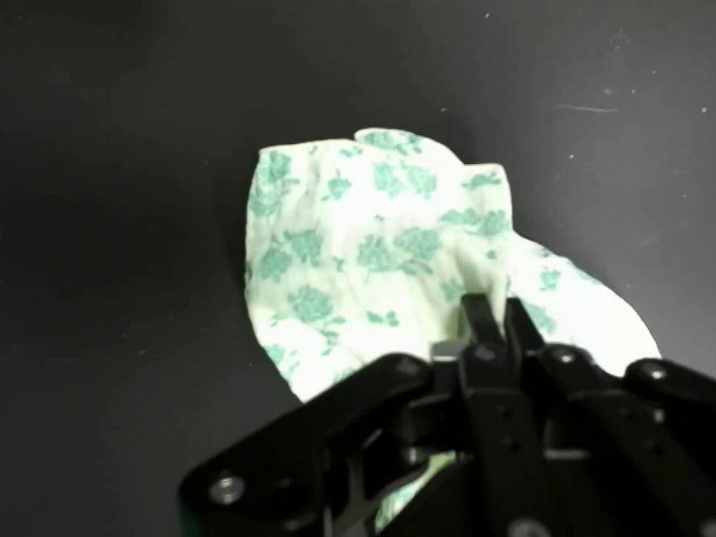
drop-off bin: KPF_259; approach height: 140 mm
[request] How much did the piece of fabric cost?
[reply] The price of the fabric cannot be determined from the photo.
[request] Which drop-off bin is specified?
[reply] The specified drop-off bin is KPF_259.
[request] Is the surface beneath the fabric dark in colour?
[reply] Yes, the surface beneath the fabric is dark.
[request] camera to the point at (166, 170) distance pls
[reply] 22.8 cm
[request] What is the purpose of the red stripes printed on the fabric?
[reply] The fabric does not have red stripes; it bears a green floral print on a white ground.
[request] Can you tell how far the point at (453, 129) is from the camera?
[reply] 22.0 cm
